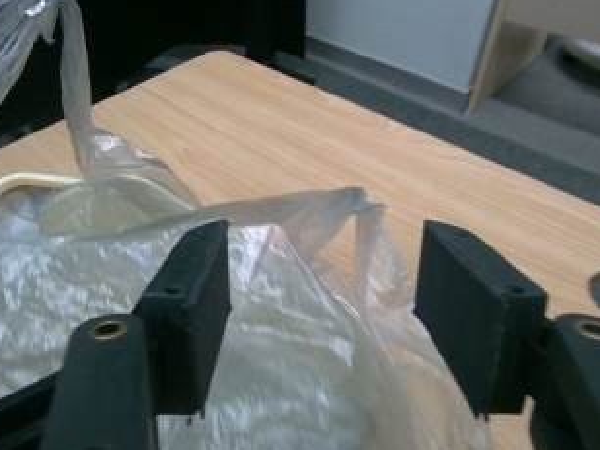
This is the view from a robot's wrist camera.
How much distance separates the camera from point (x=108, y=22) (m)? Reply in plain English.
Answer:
The range from the camera to point (x=108, y=22) is 1.22 m.
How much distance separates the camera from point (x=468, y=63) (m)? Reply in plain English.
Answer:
The range from the camera to point (x=468, y=63) is 1.40 m.
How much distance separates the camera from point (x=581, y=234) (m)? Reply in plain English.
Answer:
The range from the camera to point (x=581, y=234) is 0.35 m.
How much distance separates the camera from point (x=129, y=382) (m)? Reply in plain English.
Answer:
The range from the camera to point (x=129, y=382) is 0.05 m.
